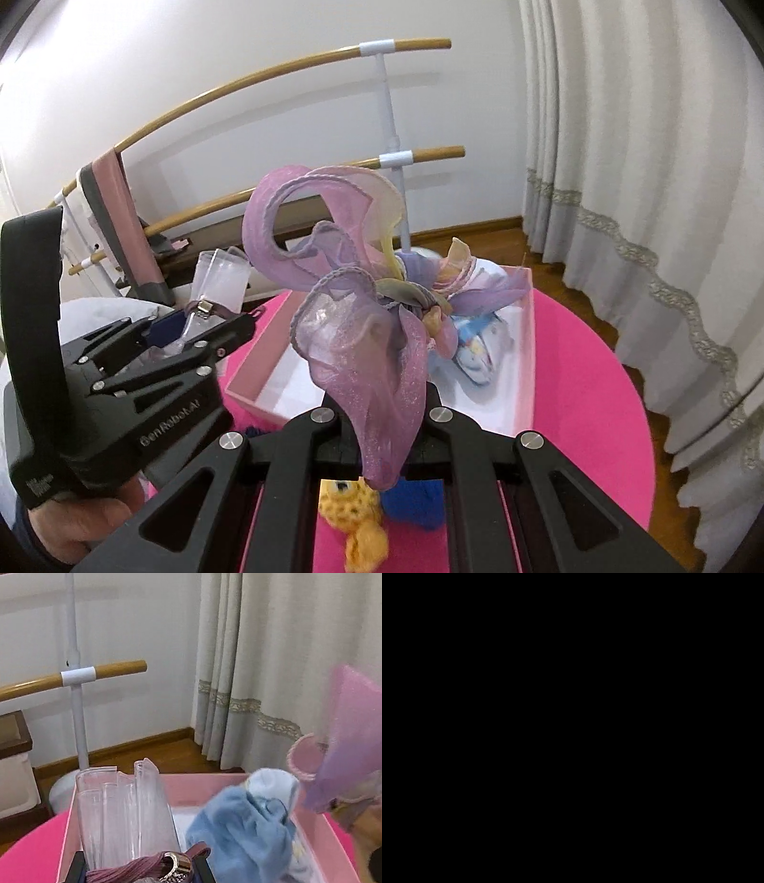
**Question:** Which would the camera see as farther away: the box seen at [334, 868] or the plastic roll seen at [132, 836]?
**Answer:** The box.

**Question:** Depth reading at the spot at pixel [215, 722]? Round it.
**Answer:** 5 feet.

**Question:** What's the depth to the spot at pixel [235, 704]? Round it.
**Answer:** 5 feet.

**Question:** If I'm looking through this camera, how far away is the spot at pixel [148, 656]? Round it.
**Answer:** 5 feet.

**Question:** What distance separates the spot at pixel [246, 632] from the camera? Round it.
**Answer:** 4 feet.

